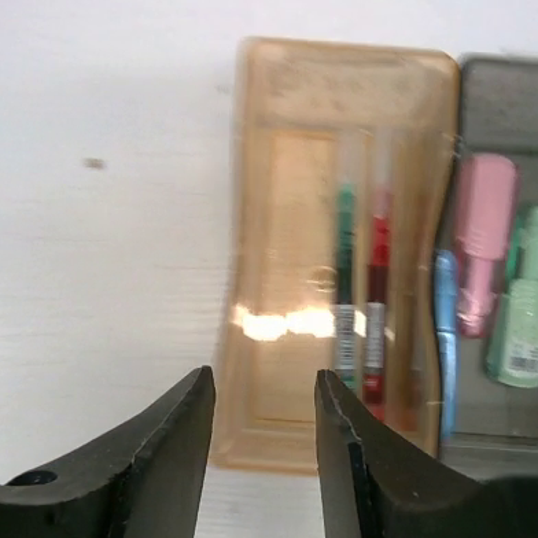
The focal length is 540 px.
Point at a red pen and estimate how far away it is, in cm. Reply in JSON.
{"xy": [378, 268], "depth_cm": 25.5}
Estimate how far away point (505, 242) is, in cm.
25.1
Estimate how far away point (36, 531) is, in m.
0.05
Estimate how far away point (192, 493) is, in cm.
12.3
